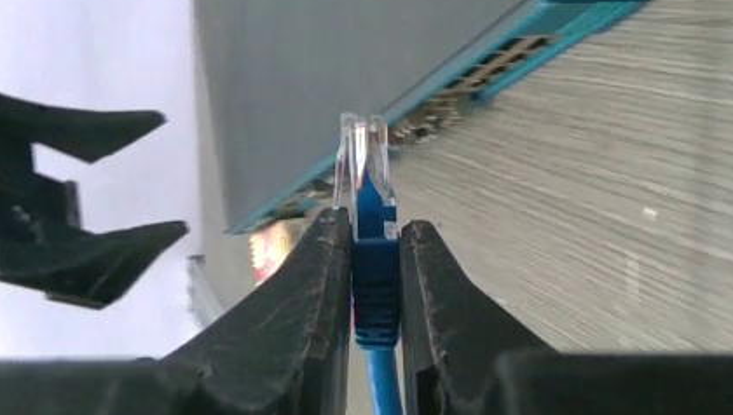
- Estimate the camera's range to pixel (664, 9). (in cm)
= 22.2
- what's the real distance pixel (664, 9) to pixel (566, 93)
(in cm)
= 5.4
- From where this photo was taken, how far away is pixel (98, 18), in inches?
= 33.9
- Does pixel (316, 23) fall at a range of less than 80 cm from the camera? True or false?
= True.
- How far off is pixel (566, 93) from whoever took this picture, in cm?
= 27.0
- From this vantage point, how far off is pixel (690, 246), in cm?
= 22.7
